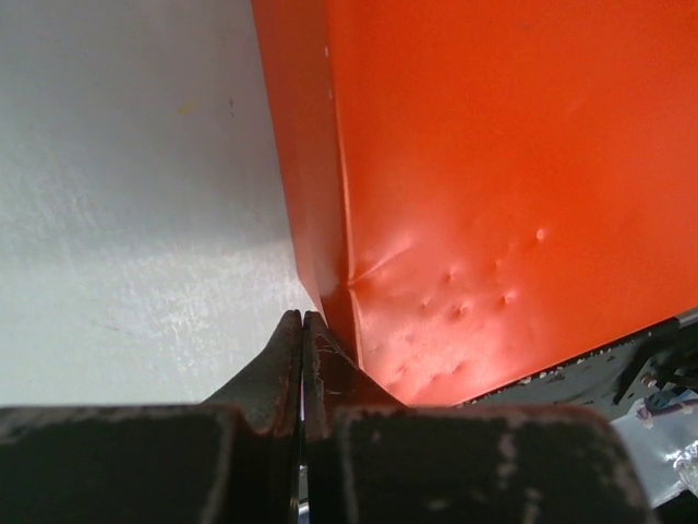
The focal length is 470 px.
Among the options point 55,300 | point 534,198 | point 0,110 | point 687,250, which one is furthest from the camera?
point 687,250

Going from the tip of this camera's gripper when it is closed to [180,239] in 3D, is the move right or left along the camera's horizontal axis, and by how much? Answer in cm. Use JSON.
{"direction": "left", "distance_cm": 4.0}

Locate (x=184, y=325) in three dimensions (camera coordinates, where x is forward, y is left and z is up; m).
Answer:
(0.168, 0.061, -0.023)

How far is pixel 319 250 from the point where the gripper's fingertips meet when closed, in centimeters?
2.3

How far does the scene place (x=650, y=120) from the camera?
176 millimetres

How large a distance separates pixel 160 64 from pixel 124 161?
28mm

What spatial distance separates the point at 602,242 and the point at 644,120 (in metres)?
0.045

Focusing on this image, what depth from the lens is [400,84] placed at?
0.450 feet

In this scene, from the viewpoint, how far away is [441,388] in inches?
6.95

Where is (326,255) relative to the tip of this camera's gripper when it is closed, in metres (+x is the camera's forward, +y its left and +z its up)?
(0.005, -0.007, 0.020)

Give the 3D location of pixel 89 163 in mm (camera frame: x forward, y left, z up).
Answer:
(121, 70, 27)

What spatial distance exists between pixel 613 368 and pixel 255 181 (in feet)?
1.103

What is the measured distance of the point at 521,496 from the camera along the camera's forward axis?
3.1cm

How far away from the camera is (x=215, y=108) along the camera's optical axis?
5.02 inches

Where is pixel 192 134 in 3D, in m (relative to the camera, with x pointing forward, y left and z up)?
(0.129, 0.044, 0.036)

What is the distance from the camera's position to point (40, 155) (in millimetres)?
114

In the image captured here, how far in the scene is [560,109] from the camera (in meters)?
0.161

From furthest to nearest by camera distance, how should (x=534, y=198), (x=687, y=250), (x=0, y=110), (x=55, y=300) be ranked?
(x=687, y=250) → (x=534, y=198) → (x=55, y=300) → (x=0, y=110)

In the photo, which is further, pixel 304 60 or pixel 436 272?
pixel 436 272

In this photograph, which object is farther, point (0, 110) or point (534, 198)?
point (534, 198)

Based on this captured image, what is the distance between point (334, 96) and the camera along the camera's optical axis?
0.130m

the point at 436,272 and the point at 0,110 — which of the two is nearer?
the point at 0,110

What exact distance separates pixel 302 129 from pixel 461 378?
0.354 feet

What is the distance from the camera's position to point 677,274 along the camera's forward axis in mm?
205

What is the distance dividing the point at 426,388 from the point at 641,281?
10.0 centimetres

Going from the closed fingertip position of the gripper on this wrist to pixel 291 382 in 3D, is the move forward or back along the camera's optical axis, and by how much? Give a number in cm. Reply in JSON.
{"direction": "back", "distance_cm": 6.1}
